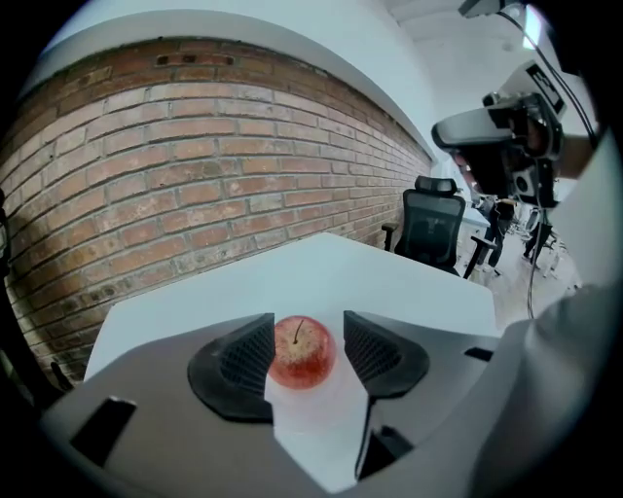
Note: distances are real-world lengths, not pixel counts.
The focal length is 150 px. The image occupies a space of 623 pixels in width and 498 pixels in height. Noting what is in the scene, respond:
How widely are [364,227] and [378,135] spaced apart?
22.76 inches

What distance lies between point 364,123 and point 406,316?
881 millimetres

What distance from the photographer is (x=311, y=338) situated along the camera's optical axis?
0.121 meters

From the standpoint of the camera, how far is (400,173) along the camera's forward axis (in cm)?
106.0

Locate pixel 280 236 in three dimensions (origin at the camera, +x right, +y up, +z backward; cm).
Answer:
(-10.4, 3.3, -49.9)

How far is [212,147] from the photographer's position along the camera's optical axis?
29.0cm

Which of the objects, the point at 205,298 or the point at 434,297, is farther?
the point at 205,298

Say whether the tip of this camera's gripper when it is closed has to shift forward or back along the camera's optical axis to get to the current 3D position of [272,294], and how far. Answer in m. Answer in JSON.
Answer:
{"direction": "forward", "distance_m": 0.188}

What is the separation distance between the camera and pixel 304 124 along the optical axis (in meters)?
0.425

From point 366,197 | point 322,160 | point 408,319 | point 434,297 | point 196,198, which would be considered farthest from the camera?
point 366,197

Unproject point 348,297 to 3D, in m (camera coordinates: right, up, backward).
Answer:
(0.074, -0.102, -0.280)

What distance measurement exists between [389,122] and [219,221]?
47.94 inches

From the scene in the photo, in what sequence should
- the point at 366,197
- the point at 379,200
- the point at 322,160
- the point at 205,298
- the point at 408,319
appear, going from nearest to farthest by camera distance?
the point at 408,319
the point at 205,298
the point at 322,160
the point at 366,197
the point at 379,200

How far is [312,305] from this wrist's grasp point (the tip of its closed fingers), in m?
0.167

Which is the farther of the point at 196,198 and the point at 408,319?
the point at 196,198

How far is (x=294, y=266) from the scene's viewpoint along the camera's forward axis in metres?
0.397

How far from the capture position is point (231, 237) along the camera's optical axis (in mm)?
391

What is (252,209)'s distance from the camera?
16.19 inches

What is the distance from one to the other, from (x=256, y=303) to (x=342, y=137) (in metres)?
0.699

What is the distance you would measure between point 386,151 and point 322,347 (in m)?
1.142

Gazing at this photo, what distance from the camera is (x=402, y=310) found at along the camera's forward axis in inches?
9.09

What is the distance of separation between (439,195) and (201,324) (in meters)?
1.531

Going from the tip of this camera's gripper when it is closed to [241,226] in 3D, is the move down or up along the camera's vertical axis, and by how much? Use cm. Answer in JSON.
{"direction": "up", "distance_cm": 11.3}

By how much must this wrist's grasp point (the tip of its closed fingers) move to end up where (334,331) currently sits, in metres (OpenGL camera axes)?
(0.030, -0.082, -0.104)

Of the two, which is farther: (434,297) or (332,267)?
(332,267)

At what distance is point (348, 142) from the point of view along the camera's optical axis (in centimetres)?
58.2

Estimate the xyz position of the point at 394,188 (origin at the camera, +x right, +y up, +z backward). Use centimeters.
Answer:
(66.9, 46.6, -103.3)
